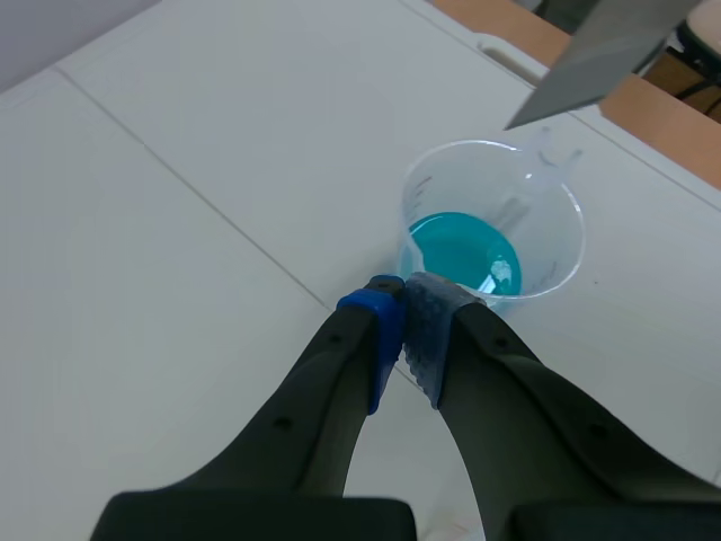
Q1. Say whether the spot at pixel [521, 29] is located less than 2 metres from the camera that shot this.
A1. yep

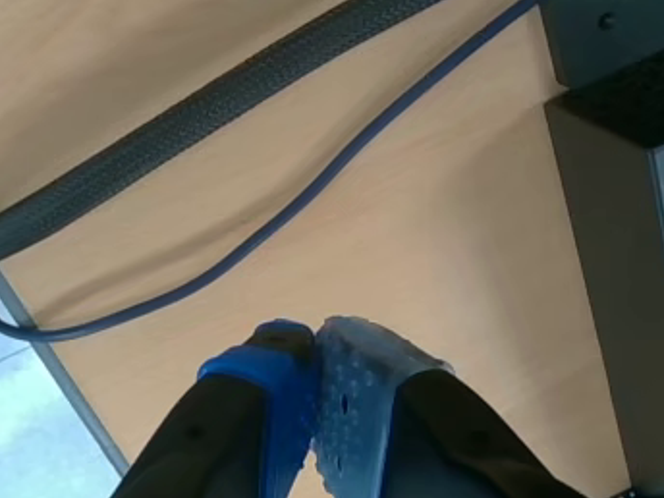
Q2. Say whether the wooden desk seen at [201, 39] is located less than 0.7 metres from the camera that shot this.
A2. yep

